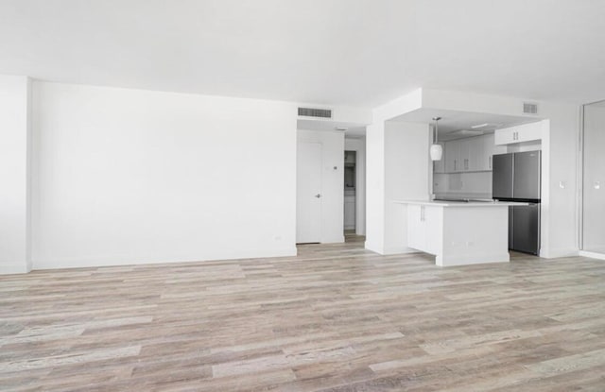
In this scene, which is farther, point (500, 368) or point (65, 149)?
point (65, 149)

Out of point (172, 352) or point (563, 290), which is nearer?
point (172, 352)

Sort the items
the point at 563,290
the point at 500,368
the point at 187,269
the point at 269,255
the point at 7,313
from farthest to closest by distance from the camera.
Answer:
the point at 269,255 > the point at 187,269 > the point at 563,290 > the point at 7,313 > the point at 500,368

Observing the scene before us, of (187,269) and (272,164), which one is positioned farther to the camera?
(272,164)

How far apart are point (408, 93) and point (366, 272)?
2857 millimetres

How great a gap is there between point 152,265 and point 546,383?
4792mm

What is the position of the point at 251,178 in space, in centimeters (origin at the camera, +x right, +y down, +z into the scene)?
(-87, -31, 562)

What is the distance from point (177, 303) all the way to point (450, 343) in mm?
2541

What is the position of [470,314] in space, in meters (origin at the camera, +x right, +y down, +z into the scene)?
(1.58, 1.11, 3.08)

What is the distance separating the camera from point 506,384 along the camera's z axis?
6.41ft

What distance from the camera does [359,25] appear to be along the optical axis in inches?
119

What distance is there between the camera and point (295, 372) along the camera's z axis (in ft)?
6.79

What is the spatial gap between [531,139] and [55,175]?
8097mm

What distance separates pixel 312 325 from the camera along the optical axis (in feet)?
9.20

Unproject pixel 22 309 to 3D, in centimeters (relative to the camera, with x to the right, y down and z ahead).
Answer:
(-270, 109, 316)

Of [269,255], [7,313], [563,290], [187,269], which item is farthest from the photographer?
[269,255]

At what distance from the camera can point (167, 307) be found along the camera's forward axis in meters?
3.23

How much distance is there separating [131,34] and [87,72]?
1571 mm

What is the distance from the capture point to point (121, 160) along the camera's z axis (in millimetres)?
5055

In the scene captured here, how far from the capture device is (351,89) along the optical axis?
16.4 feet

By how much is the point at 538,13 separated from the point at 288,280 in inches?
146

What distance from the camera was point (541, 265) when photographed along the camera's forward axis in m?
5.16

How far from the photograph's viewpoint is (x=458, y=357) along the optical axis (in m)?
2.28
